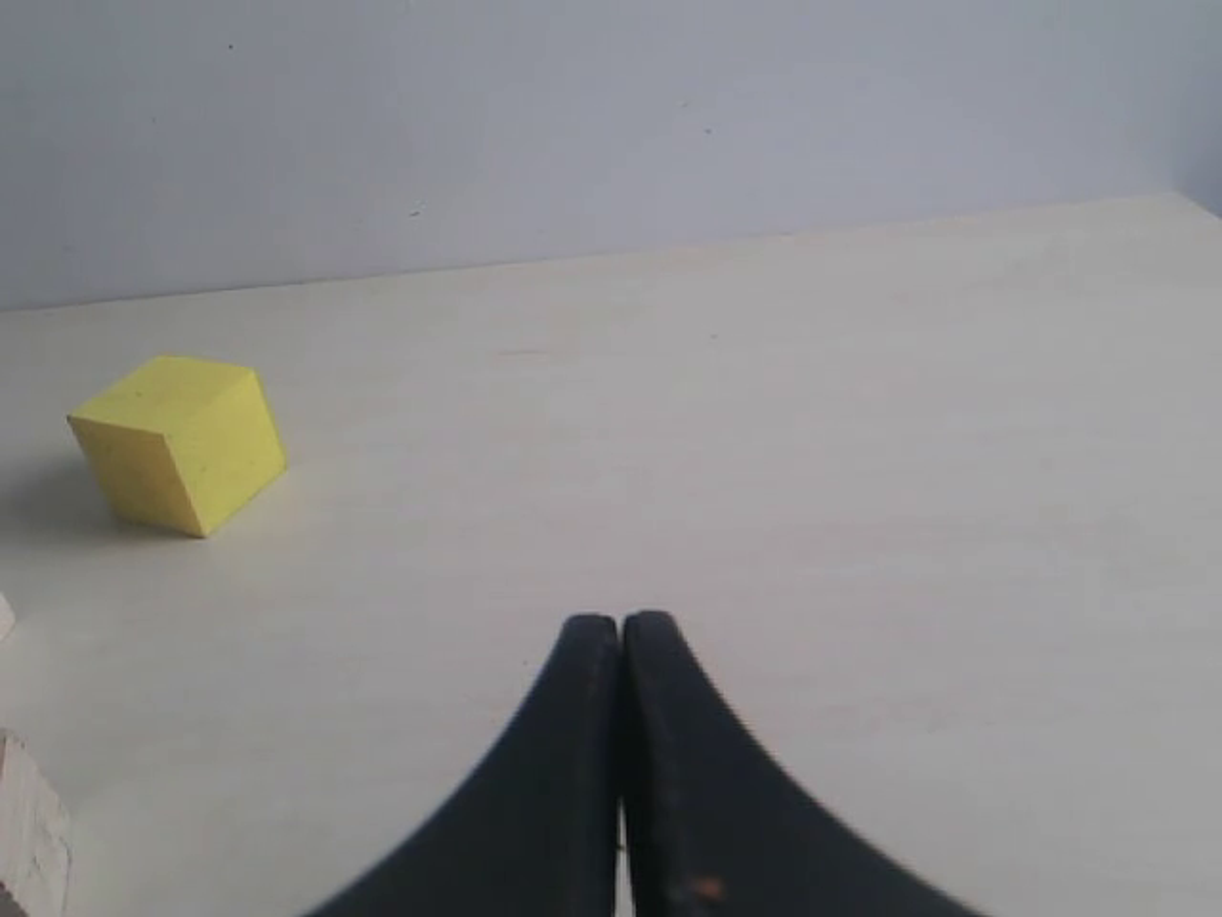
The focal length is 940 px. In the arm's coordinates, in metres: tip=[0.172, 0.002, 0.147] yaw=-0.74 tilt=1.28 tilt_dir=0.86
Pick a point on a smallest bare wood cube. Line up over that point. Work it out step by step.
Smallest bare wood cube: at (35, 858)
Going straight down, the gripper lands: below the image
Offset right in the image ≈ -0.188 m
Offset up in the image ≈ 0.076 m
Image right, in the arm's axes = (cos(yaw), sin(yaw)) = (cos(-0.74), sin(-0.74)) = (0.738, -0.674)
Image up, in the arm's axes = (-sin(yaw), cos(yaw)) = (0.674, 0.738)
Move = offset right × image right + offset up × image up = -0.188 × (0.738, -0.674) + 0.076 × (0.674, 0.738) = (-0.088, 0.183) m
Target = tip + move = (0.172, 0.002) + (-0.088, 0.183) = (0.084, 0.185) m
Distance to move = √((-0.088)² + 0.183²) = 0.203 m
Lined up before the move (within 0.02 m)? 0.203 ≥ 0.02, so no
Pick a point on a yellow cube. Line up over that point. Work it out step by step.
Yellow cube: at (180, 440)
Going straight down, the gripper lands: below the image
Offset right in the image ≈ -0.201 m
Offset up in the image ≈ 0.257 m
Image right, in the arm's axes = (cos(yaw), sin(yaw)) = (cos(-0.74), sin(-0.74)) = (0.738, -0.674)
Image up, in the arm's axes = (-sin(yaw), cos(yaw)) = (0.674, 0.738)
Move = offset right × image right + offset up × image up = -0.201 × (0.738, -0.674) + 0.257 × (0.674, 0.738) = (0.025, 0.325) m
Target = tip + move = (0.172, 0.002) + (0.025, 0.325) = (0.197, 0.327) m
Distance to move = √(0.025² + 0.325²) = 0.326 m
Lined up before the move (within 0.02 m)? 0.326 ≥ 0.02, so no
